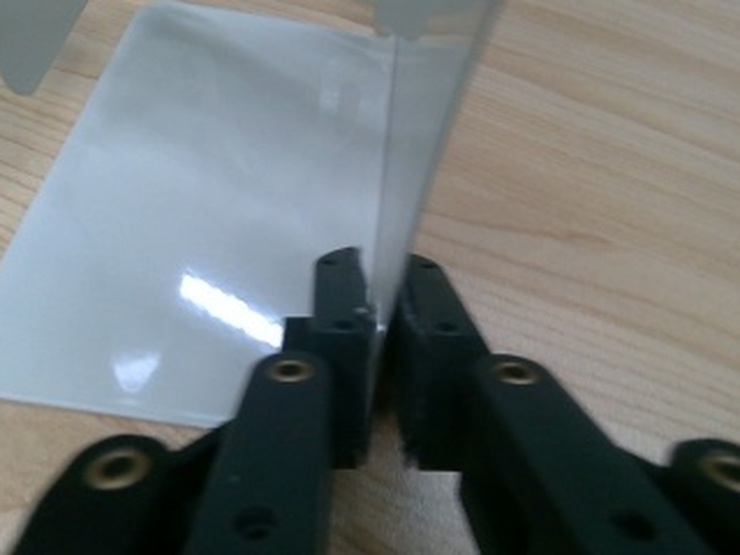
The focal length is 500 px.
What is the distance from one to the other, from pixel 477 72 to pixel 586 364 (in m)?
0.101

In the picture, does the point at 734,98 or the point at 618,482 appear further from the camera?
the point at 734,98

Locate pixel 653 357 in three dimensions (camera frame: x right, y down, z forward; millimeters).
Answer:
(66, 19, 122)

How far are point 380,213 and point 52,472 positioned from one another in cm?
8.6

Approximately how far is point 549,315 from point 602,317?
0.044 ft

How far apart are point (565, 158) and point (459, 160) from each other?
33mm

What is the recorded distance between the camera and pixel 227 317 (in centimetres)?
10.9

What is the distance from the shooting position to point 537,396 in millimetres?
66

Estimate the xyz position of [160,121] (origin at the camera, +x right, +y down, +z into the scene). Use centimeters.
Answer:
(-5.9, -4.4, 13.8)

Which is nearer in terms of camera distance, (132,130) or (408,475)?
(408,475)

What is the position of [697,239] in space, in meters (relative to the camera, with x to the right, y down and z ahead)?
(0.089, -0.010, 0.143)

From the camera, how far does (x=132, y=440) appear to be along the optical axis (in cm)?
5.8

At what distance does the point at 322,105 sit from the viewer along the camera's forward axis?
144 millimetres

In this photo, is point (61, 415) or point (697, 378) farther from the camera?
point (697, 378)

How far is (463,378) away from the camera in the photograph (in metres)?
0.074

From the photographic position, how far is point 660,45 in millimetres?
191

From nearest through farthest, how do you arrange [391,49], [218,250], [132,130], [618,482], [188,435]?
[618,482] → [188,435] → [218,250] → [132,130] → [391,49]

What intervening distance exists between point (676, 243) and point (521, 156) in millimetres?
48

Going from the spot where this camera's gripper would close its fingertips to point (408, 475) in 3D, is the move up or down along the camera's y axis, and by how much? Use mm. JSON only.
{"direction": "down", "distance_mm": 33}

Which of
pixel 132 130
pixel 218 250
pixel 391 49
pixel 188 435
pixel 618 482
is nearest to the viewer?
pixel 618 482

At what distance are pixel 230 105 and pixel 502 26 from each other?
0.107 meters

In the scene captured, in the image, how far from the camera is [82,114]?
0.445 feet

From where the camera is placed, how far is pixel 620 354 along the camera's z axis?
0.398 ft

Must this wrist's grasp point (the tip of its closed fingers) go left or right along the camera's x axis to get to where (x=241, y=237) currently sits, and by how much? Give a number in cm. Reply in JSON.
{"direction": "left", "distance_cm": 2.8}

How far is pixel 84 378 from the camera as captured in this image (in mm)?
100

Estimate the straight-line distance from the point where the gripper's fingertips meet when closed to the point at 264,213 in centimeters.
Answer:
3.2

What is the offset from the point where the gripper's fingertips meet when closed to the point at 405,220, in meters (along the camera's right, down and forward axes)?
(0.008, -0.020, 0.006)
